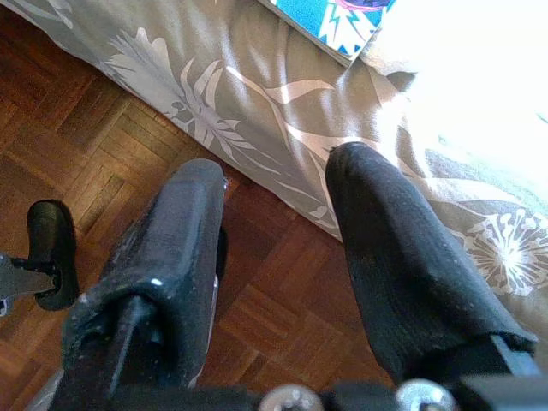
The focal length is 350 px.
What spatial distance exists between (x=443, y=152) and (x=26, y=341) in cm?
77.5

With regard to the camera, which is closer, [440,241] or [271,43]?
[440,241]

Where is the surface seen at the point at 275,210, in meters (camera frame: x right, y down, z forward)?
(0.005, 0.021, 0.680)

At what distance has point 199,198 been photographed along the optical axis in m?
0.071

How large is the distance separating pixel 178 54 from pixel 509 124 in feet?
0.823

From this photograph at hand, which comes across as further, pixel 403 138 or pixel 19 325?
pixel 19 325

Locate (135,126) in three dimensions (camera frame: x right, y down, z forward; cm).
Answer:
(-25.9, -13.9, 65.0)

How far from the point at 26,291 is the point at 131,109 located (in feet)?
1.182

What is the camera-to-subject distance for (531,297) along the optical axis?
0.286 m

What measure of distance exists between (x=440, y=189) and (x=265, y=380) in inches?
23.72

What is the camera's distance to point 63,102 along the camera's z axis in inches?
25.30

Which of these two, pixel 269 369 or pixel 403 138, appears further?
pixel 269 369

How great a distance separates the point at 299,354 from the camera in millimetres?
702

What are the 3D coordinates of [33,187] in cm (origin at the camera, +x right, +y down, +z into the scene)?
(-45.2, -2.4, 64.7)

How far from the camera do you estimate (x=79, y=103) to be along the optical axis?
644mm

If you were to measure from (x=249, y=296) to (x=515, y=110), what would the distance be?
56.1 centimetres

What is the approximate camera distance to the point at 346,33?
0.223 meters

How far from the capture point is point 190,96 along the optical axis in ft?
0.971

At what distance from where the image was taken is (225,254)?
26.92 inches

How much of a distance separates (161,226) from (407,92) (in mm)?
229

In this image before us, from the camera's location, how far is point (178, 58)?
0.262 meters

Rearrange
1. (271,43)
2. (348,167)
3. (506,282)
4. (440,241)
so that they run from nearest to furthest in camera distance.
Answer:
1. (440,241)
2. (348,167)
3. (271,43)
4. (506,282)

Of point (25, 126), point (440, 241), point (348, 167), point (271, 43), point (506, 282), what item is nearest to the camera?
point (440, 241)
